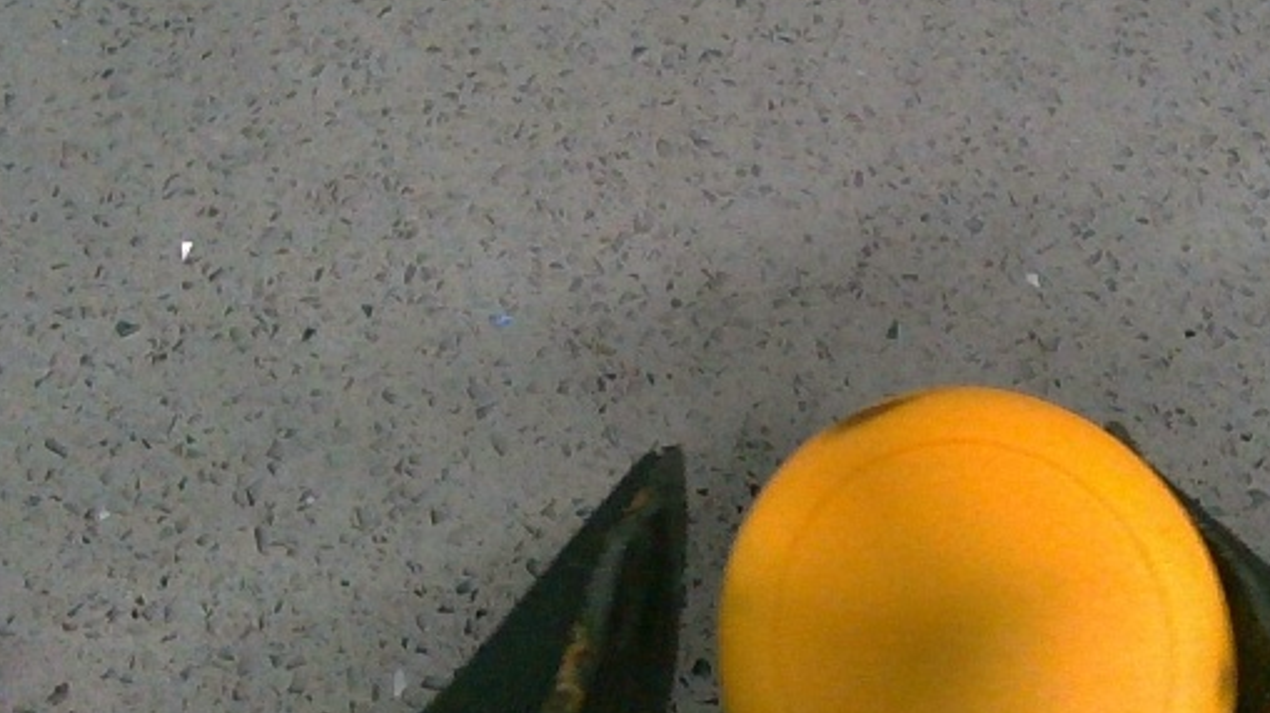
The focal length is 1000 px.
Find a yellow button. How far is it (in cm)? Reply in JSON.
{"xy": [976, 651], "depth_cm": 7.1}
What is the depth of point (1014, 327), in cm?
17.7
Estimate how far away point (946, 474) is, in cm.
7.8
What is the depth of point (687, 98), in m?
0.197
